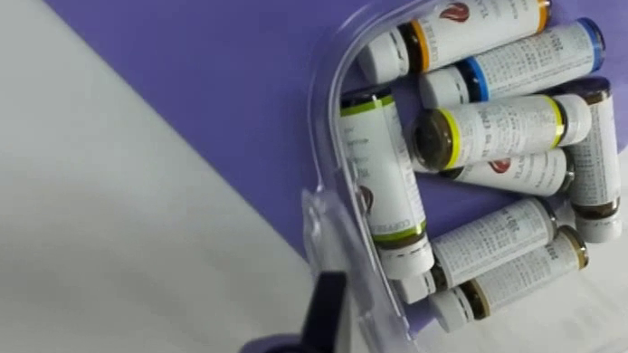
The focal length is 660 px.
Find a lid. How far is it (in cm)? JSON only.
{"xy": [442, 84], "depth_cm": 26.8}
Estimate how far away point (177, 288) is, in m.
0.284
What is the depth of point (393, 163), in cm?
26.3
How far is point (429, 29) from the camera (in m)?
0.259
